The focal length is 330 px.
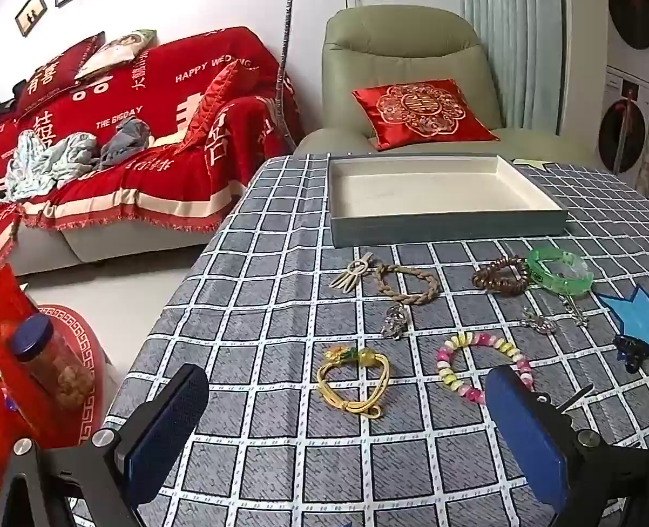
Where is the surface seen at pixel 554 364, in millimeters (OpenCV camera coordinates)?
(172, 76, 199)

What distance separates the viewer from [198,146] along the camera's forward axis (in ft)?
3.55

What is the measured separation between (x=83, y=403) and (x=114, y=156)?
1.18 meters

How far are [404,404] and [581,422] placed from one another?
0.13 m

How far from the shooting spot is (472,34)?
117.0 centimetres

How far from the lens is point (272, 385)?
0.724 feet

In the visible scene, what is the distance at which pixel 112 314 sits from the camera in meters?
1.14

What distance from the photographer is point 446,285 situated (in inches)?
11.30

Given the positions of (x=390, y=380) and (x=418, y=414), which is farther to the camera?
(x=390, y=380)

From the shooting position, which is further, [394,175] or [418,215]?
[394,175]

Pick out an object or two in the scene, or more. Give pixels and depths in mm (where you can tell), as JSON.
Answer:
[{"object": "yellow cord bracelet", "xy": [356, 380]}, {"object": "brown bead bracelet", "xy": [502, 276]}, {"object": "shallow tray", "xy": [445, 226], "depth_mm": 334}, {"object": "grey checked cloth", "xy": [397, 485], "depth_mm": 152}, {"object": "green bangle", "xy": [561, 270]}, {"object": "braided rope bracelet", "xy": [410, 283]}]

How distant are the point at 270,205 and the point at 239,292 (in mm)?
170

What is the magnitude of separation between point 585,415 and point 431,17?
157.8 centimetres

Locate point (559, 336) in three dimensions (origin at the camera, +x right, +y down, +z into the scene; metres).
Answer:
(0.192, 0.059, 0.219)

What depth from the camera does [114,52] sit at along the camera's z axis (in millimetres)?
1234

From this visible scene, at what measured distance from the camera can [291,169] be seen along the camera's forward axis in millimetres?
564

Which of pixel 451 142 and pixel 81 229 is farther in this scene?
pixel 81 229

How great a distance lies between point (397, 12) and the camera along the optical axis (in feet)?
3.73
